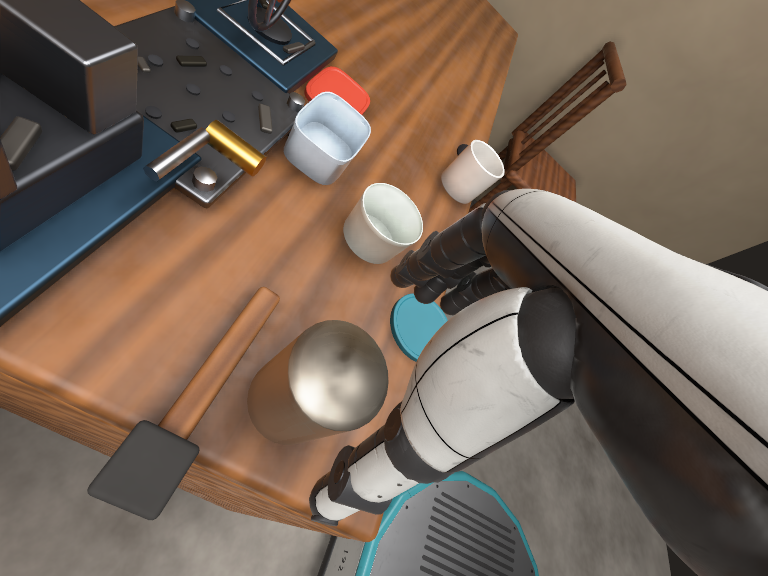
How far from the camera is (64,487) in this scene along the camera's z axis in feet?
2.582

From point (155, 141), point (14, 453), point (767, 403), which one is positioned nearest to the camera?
point (767, 403)

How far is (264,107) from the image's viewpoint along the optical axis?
497 millimetres

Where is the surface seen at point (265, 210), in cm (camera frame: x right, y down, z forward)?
(-15.1, -9.9, 45.6)

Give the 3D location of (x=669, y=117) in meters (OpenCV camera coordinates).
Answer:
(1.305, -0.779, 1.636)

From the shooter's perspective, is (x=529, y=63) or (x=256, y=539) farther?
(x=529, y=63)

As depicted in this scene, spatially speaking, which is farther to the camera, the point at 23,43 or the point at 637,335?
the point at 23,43

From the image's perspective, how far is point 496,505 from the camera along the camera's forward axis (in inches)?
42.11

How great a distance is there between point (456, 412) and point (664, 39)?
2038 millimetres

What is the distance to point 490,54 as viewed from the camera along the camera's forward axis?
47.36 inches

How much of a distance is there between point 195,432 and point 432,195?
20.96 inches

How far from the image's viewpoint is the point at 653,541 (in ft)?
5.964

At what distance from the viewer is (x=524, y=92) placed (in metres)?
1.746

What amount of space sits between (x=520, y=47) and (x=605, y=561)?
2324 millimetres

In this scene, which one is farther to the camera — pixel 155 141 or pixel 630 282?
pixel 155 141

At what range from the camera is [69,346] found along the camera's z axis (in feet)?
0.970

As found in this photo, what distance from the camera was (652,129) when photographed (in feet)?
5.546

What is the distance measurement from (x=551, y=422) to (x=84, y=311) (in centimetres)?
193.2

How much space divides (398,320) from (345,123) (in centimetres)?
32.8

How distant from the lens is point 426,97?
82.3 centimetres

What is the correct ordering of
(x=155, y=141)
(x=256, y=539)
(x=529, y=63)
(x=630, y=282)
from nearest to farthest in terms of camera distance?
(x=630, y=282)
(x=155, y=141)
(x=256, y=539)
(x=529, y=63)

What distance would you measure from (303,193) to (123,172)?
206 mm

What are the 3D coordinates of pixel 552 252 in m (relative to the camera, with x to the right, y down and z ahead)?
(0.051, -0.011, 0.108)
